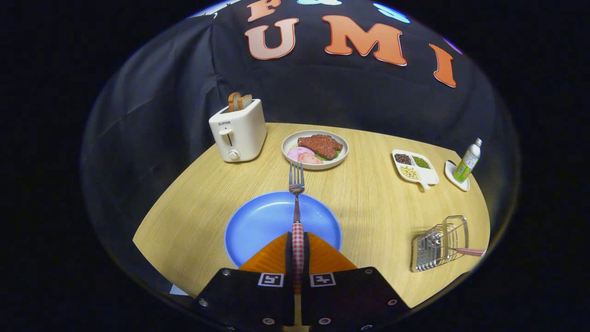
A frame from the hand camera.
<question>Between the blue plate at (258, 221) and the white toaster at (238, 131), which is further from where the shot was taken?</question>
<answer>white toaster</answer>
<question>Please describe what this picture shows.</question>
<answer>A wide-angle view shows a gripper holding a fork with a checkered handle above a light wooden table set with a blue plate, a white toaster containing bread, a dish of food, a small divided tray, a bottle and a wire basket, with a dark cloth bearing large letters behind it.</answer>
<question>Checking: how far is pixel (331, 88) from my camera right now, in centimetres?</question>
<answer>56.5</answer>
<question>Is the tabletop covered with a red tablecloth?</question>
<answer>No, it is not.</answer>
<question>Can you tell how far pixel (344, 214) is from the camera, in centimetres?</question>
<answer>28.8</answer>
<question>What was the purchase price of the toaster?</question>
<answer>The photo cannot show this.</answer>
